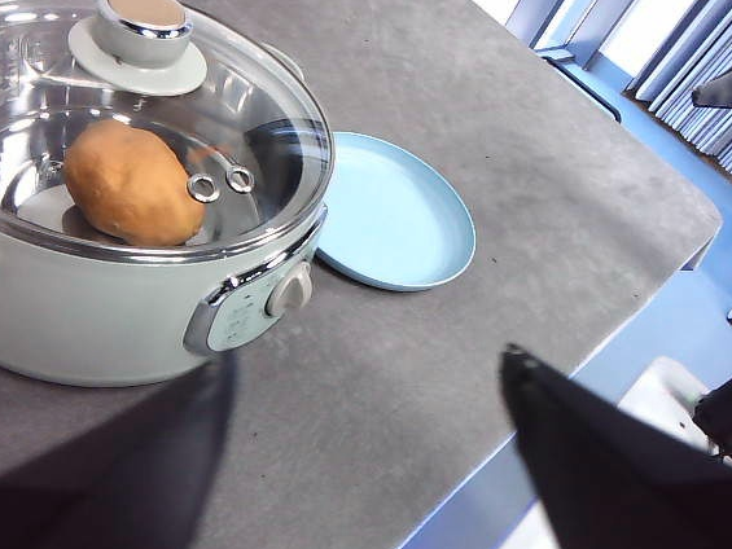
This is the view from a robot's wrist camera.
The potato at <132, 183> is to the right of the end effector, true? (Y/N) N
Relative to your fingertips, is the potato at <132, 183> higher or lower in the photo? higher
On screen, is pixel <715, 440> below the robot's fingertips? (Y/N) Y
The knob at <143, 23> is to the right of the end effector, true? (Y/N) N
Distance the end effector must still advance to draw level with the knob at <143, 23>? 19.8 centimetres
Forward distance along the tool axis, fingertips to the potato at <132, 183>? 22.3 centimetres
